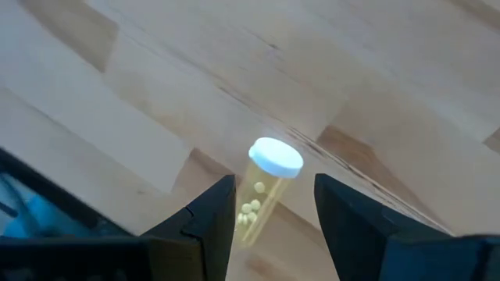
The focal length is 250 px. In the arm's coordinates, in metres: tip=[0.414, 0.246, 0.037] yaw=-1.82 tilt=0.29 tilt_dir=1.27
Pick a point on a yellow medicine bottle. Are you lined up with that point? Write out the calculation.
Yellow medicine bottle: at (262, 183)
Going straight down, the gripper lands at: (291, 155)
Error right in the picture ~ -0.017 m
Error up in the picture ~ -0.022 m
Picture right, in the arm's axes = (cos(yaw), sin(yaw)) = (cos(-1.82), sin(-1.82)) = (-0.247, -0.969)
Picture up, in the arm's axes = (-sin(yaw), cos(yaw)) = (0.969, -0.247)
Move = error right * picture right + error up * picture up = -0.017 * (-0.247, -0.969) + (-0.022) * (0.969, -0.247) = (-0.017, 0.022) m
Target = tip + move = (0.414, 0.246) + (-0.017, 0.022) = (0.397, 0.268) m
Length of the move = sqrt((-0.017)**2 + 0.022**2) = 0.028 m
Lined up (within 0.02 m)? 0.028 >= 0.02, so no
